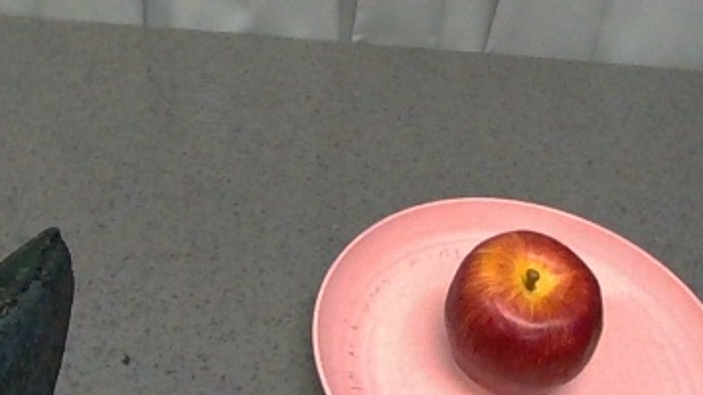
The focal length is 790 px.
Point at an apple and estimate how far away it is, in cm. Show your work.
Position in the image: (526, 299)
Edges: (487, 388), (560, 241)
Size in pixels = √((560 − 487)² + (388 − 241)²) = 164 px
True size ≈ 8.4 cm
Depth = focal length × true size ÷ size in pixels = 790 × 8.4 ÷ 164 = 40.5 cm
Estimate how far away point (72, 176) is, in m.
0.561
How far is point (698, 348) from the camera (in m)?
0.431
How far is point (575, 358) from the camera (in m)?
0.382
